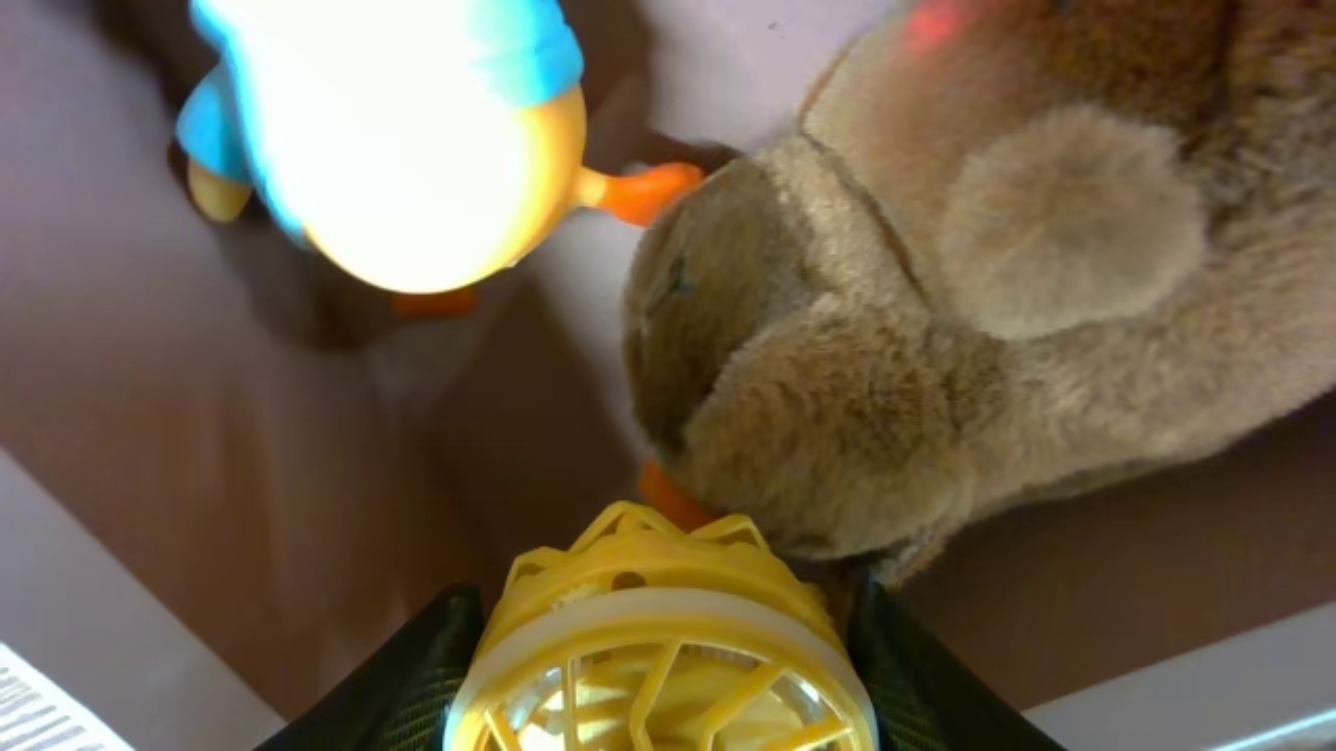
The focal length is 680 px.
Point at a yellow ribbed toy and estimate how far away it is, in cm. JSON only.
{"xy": [660, 645], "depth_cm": 7.3}
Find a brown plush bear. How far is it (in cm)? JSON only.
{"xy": [982, 301], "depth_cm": 8.2}
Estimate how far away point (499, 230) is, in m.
0.100
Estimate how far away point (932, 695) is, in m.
0.064
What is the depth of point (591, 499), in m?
0.169
